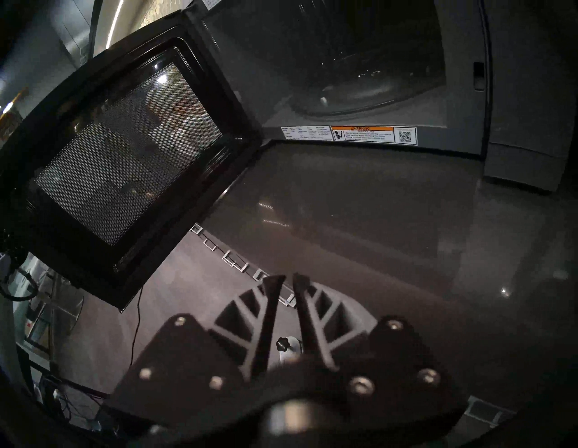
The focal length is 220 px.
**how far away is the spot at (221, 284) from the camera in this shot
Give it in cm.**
149.6

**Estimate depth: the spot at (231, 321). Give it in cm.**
8.1

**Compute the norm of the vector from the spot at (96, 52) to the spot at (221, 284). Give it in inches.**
68.0

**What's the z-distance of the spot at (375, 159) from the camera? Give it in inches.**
12.3

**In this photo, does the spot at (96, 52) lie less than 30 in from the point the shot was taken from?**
no

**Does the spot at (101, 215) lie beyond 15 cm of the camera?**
yes

